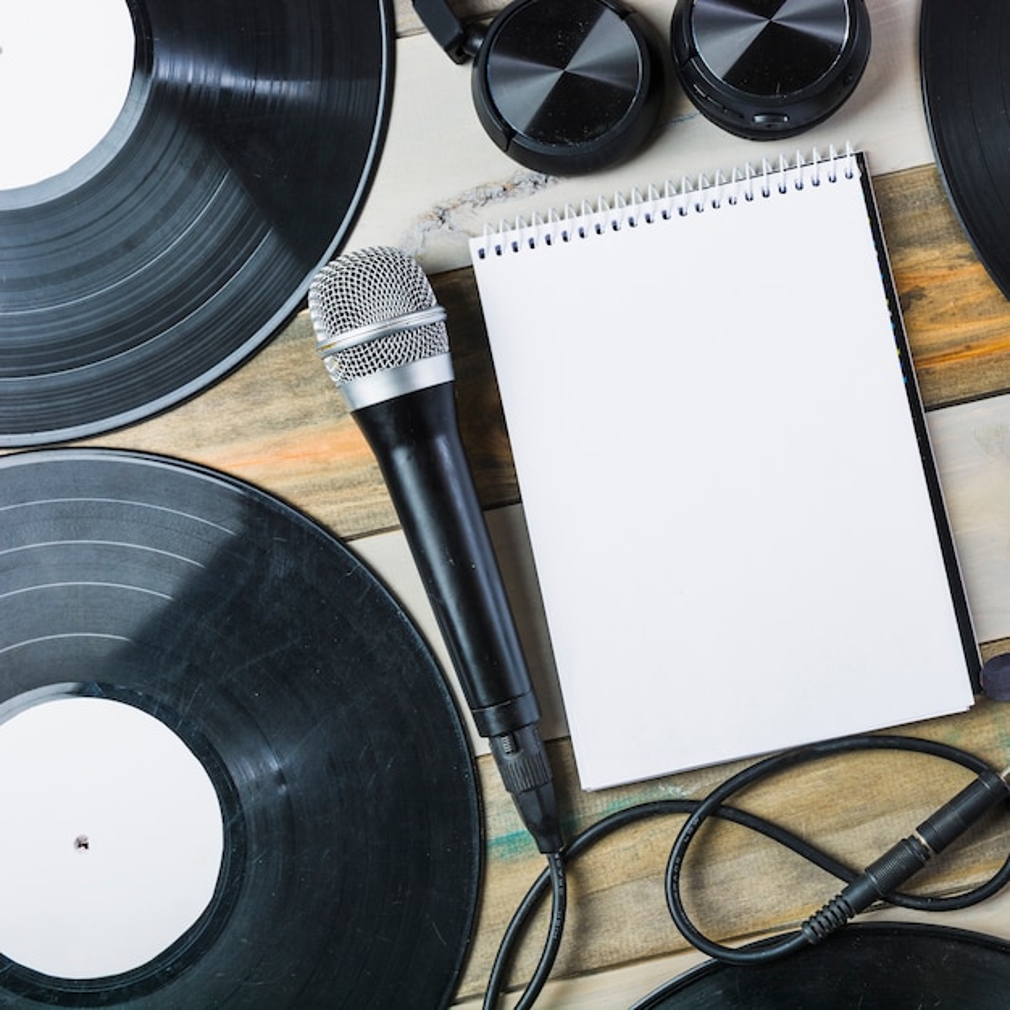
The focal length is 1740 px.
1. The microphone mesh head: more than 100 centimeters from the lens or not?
No
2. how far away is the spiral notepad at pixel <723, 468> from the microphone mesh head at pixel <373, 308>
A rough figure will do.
15 centimeters
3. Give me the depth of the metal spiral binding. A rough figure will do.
66 centimeters
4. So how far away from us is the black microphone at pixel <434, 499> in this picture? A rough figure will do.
63 centimeters
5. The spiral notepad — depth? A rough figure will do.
66 centimeters
